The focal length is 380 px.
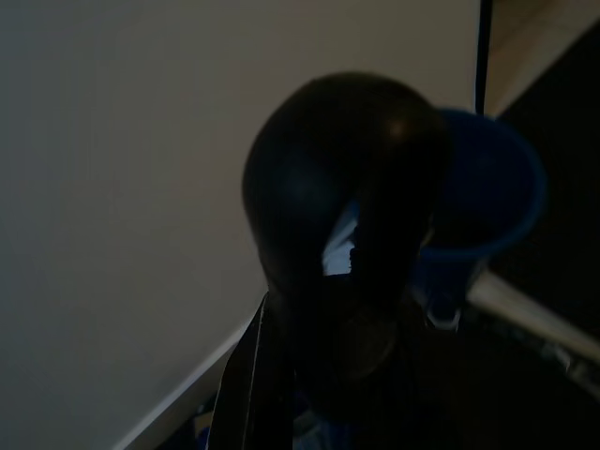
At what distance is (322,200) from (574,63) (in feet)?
3.226

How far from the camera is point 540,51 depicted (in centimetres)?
82.2

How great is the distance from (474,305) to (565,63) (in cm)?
56.6

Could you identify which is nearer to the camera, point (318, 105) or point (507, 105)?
point (318, 105)

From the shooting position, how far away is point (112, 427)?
62.0 centimetres

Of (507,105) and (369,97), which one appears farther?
(507,105)

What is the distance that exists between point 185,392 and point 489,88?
0.853 m

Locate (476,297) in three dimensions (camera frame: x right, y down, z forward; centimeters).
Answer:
(29.7, 13.1, 63.7)

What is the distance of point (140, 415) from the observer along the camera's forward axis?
25.47 inches

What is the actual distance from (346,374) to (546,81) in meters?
0.947

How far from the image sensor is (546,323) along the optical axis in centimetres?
57.4

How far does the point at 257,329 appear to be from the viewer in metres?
0.074

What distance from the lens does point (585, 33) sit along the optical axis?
805mm

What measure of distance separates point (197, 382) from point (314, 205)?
706 mm

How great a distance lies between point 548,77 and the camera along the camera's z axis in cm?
80.2

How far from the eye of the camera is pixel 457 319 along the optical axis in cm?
63.8

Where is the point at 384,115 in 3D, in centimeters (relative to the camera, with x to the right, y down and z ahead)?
(1.2, -1.5, 5.3)

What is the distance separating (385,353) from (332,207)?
0.094 ft

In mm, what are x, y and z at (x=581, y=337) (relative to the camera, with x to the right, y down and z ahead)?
(407, 171, 547)

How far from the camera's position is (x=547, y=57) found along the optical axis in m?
0.819

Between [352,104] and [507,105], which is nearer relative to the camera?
[352,104]
